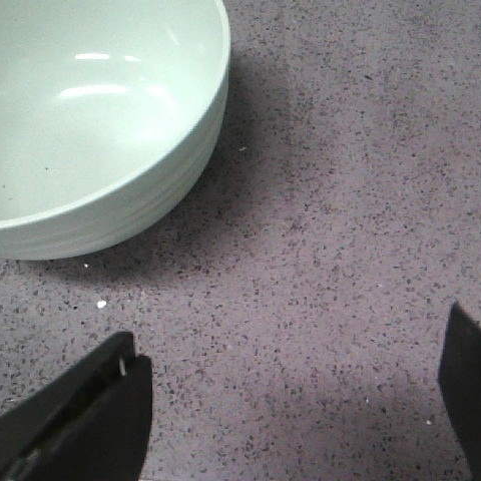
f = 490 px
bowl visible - Yes
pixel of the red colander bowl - Can't see any red colander bowl
